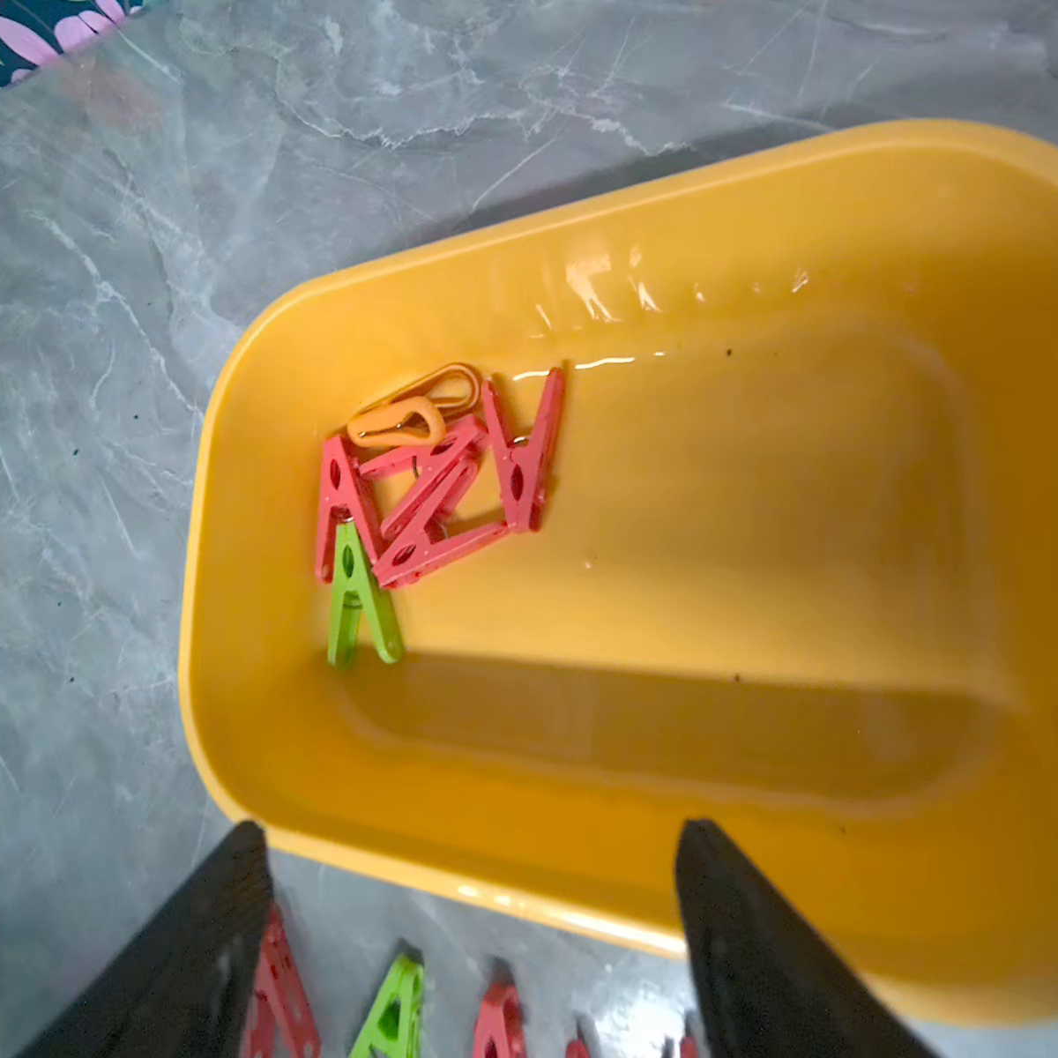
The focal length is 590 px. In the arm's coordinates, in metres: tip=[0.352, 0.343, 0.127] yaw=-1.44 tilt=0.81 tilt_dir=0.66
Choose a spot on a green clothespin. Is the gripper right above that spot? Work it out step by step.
Green clothespin: pixel (356, 597)
Spot straight below the gripper: (618, 755)
Error right in the image ≈ -0.102 m
Error up in the image ≈ 0.050 m
Image right, in the arm's axes = (cos(yaw), sin(yaw)) = (cos(-1.44), sin(-1.44)) = (0.130, -0.991)
Image up, in the arm's axes = (-sin(yaw), cos(yaw)) = (0.991, 0.130)
Move = error right × image right + error up × image up = -0.102 × (0.130, -0.991) + 0.050 × (0.991, 0.130) = (0.036, 0.108) m
Target = tip + move = (0.352, 0.343) + (0.036, 0.108) = (0.388, 0.451) m
Distance to move = √(0.036² + 0.108²) = 0.114 m
Lined up (within 0.02 m)? 0.114 ≥ 0.02, so no
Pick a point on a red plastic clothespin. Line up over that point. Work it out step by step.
Red plastic clothespin: pixel (497, 1023)
Spot straight below the gripper: (618, 755)
Error right in the image ≈ -0.041 m
Error up in the image ≈ -0.079 m
Image right, in the arm's axes = (cos(yaw), sin(yaw)) = (cos(-1.44), sin(-1.44)) = (0.130, -0.991)
Image up, in the arm's axes = (-sin(yaw), cos(yaw)) = (0.991, 0.130)
Move = error right × image right + error up × image up = -0.041 × (0.130, -0.991) + (-0.079) × (0.991, 0.130) = (-0.084, 0.030) m
Target = tip + move = (0.352, 0.343) + (-0.084, 0.030) = (0.268, 0.373) m
Distance to move = √((-0.084)² + 0.030²) = 0.089 m
Lined up before moving (within 0.02 m)? 0.089 ≥ 0.02, so no
